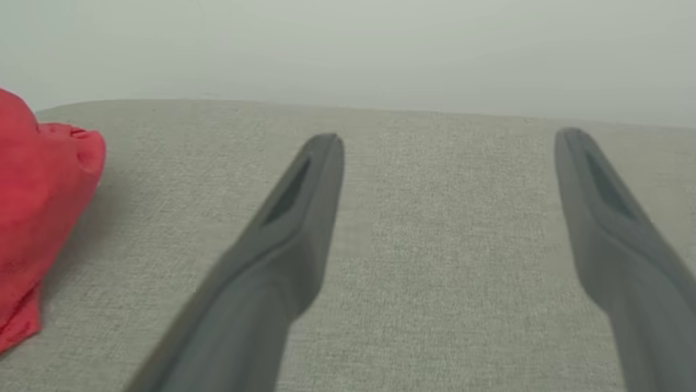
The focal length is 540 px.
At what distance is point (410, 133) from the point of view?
18.24 inches

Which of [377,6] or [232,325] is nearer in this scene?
[232,325]

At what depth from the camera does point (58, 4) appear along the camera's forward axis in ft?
2.382

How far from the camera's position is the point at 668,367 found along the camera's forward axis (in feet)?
0.191

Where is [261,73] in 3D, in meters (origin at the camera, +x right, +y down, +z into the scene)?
(-0.110, -0.159, 0.716)

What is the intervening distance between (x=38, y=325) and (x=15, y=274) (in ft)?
0.091

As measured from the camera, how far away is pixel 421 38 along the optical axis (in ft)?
2.099

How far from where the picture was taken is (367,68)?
679 millimetres

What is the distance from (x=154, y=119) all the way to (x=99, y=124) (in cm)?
4.4

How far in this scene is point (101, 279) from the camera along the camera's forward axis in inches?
13.23

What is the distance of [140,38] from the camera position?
72.6cm

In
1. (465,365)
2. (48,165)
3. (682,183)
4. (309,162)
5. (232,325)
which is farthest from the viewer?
(682,183)

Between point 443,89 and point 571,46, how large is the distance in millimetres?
171

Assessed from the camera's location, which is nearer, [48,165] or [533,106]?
[48,165]

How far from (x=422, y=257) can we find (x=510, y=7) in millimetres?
401

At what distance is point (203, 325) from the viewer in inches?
2.97

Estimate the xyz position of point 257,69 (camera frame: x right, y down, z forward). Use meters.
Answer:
(-0.114, -0.164, 0.714)

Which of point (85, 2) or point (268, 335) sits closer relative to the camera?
point (268, 335)

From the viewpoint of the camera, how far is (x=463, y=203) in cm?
36.3

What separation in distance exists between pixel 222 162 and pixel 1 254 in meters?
0.160

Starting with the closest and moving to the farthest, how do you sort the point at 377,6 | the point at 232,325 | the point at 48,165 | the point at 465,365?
the point at 232,325 < the point at 465,365 < the point at 48,165 < the point at 377,6

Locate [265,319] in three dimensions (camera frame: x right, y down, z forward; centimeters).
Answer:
(-1.1, 1.6, 8.1)
